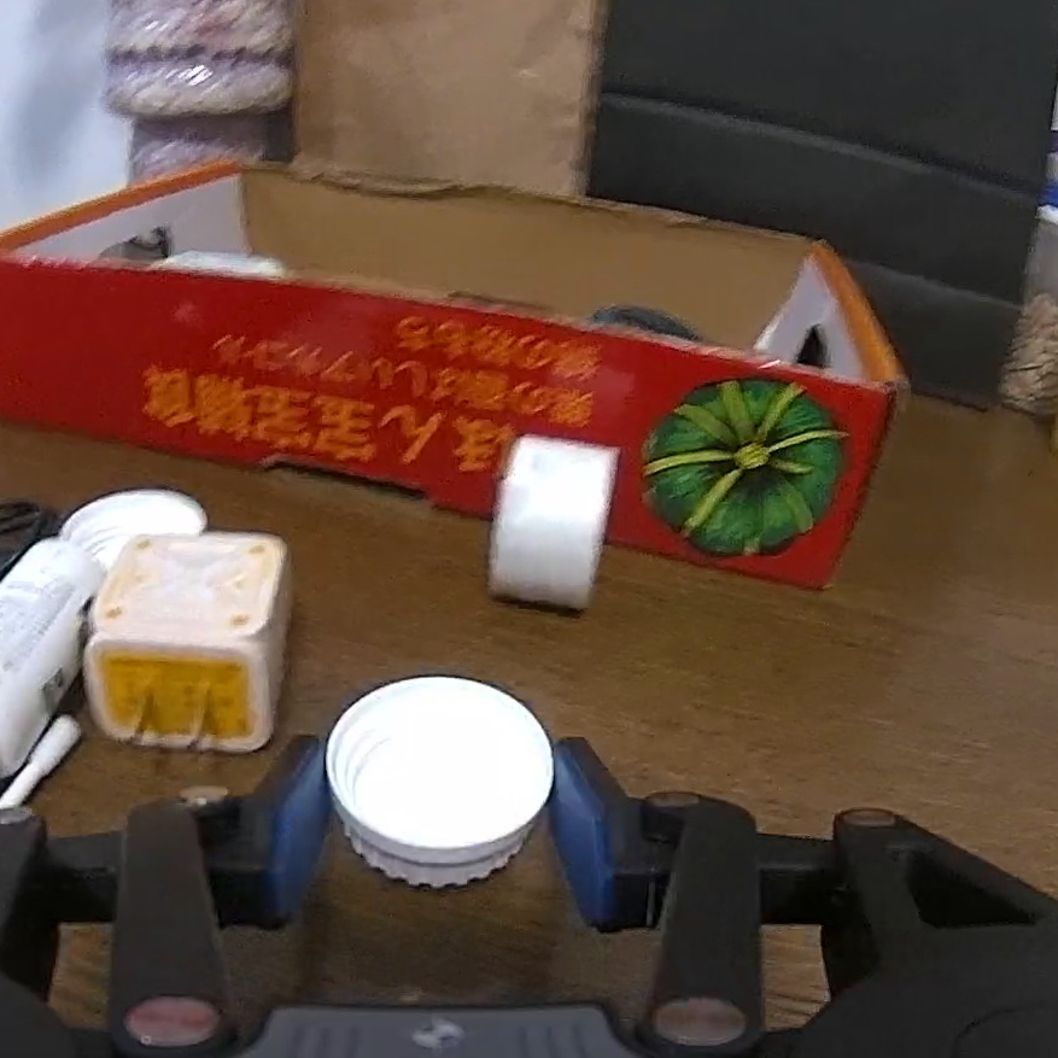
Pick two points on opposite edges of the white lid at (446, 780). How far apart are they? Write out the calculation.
Physical size ≈ 3.3 cm
Edges: (331, 793), (552, 769)
Apparent size = √((552 - 331)² + (793 - 769)²) = 222 px
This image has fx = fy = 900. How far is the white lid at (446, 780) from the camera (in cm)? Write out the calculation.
Distance = focal length × physical size / apparent size = 900 × 3.3 / 222 = 13.4 cm
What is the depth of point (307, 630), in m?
0.237
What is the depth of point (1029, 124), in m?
0.361
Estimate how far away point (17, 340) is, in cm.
30.8
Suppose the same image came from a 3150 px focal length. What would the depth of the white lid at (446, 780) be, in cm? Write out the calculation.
Distance = focal length × physical size / apparent size = 3150 × 3.3 / 222 = 46.8 cm
